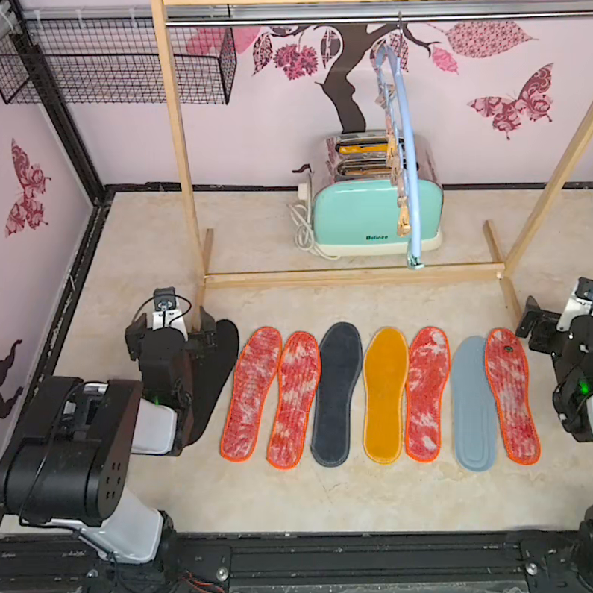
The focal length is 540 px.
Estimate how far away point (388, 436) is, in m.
0.881
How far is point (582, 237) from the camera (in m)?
1.138
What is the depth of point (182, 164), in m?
0.797
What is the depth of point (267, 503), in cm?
82.6
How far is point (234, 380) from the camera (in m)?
0.933
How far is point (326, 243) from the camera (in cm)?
107.0
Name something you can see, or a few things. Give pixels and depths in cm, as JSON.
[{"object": "black wire basket", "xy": [93, 72], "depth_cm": 107.6}]
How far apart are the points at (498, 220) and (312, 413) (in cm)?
59.1
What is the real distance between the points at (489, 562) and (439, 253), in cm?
55.3
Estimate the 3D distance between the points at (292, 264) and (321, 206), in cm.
16.7
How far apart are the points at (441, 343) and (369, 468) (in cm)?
25.7
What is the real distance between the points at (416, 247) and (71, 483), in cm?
41.9
